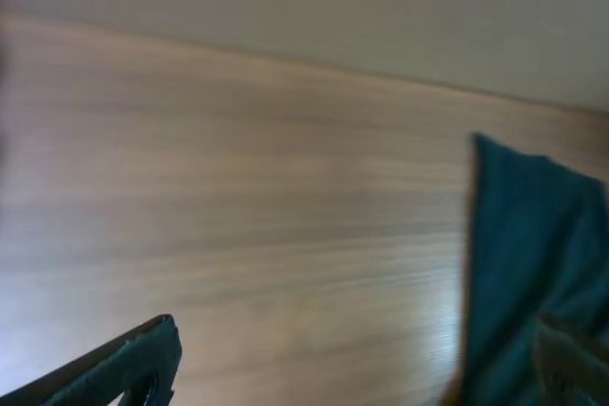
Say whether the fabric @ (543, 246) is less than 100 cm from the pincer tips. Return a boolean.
true

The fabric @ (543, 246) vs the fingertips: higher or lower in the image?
higher

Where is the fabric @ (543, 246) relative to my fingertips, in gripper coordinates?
right: 22.5 cm / down: 17.1 cm / forward: 30.9 cm

